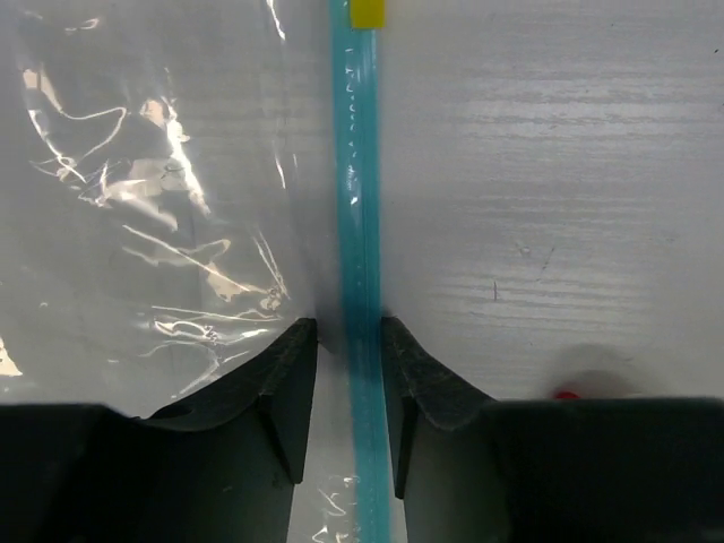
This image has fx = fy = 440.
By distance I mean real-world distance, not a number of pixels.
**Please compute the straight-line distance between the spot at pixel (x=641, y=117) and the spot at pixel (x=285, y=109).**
0.102m.

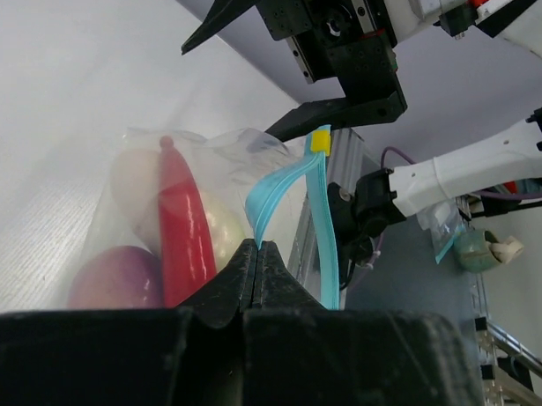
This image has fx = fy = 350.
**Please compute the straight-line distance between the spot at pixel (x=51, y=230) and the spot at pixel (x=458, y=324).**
0.801m.

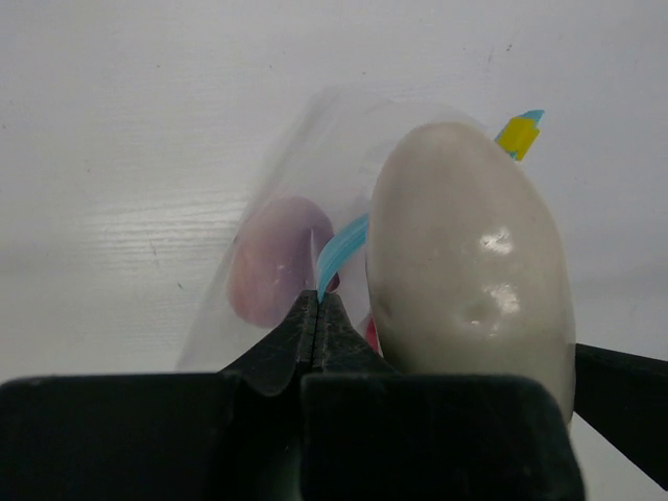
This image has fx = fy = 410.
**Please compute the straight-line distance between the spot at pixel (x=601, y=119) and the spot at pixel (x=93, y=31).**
0.377m.

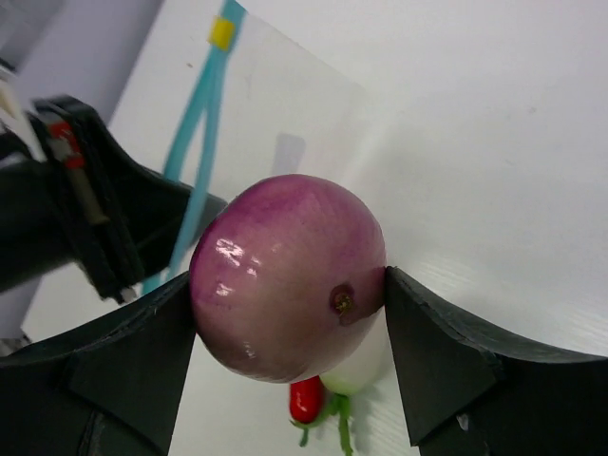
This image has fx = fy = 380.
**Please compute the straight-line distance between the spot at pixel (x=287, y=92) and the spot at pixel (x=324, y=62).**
0.057m.

